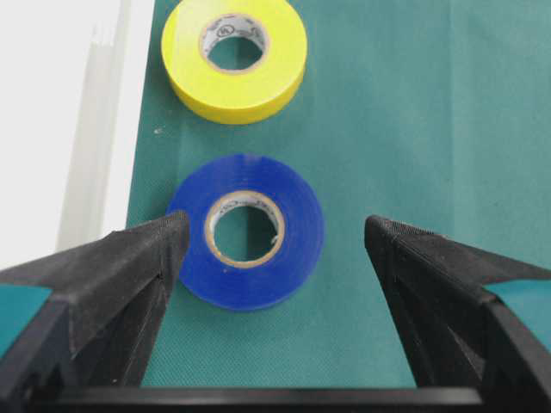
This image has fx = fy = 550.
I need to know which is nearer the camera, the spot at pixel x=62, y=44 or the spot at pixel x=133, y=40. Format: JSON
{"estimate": "spot at pixel x=133, y=40"}

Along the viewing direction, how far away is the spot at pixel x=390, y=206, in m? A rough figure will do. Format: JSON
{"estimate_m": 0.28}

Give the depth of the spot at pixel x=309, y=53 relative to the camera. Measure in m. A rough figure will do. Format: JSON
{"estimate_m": 0.30}

